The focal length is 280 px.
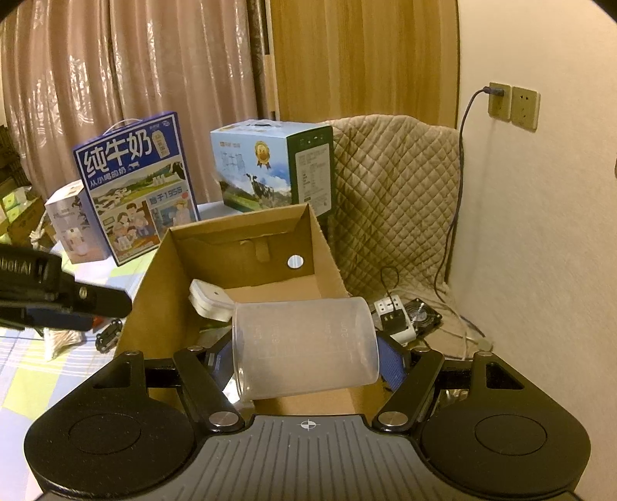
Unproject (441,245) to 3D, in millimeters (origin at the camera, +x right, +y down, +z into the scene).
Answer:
(409, -65, 818)

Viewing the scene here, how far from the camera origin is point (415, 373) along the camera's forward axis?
0.077m

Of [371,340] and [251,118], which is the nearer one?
[371,340]

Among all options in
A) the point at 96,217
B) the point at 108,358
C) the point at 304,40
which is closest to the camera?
the point at 108,358

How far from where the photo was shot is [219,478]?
0.128 feet

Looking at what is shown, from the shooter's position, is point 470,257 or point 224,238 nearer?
point 224,238

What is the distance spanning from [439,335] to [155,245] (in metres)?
0.760

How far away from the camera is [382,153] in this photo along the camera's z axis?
67.2cm

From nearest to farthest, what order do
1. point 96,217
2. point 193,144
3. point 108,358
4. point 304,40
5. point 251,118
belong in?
point 108,358, point 96,217, point 304,40, point 251,118, point 193,144

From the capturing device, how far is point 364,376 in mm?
121

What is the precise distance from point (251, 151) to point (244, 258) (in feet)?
0.800

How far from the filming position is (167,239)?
37.6cm

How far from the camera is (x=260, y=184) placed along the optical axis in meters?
0.577

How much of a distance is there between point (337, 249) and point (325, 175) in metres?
0.251

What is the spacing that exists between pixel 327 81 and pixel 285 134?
0.883 feet

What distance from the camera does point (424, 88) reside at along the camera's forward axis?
2.040 ft

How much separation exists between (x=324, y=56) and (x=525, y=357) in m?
0.877

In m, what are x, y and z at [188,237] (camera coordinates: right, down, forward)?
(-0.174, -0.042, 0.397)

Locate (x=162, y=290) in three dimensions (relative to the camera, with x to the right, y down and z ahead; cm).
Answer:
(-18.3, 3.0, 33.1)

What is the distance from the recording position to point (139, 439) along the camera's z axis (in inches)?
1.74

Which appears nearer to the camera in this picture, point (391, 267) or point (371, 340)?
point (371, 340)

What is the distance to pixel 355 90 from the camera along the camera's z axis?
620 millimetres

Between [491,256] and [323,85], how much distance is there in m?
0.614
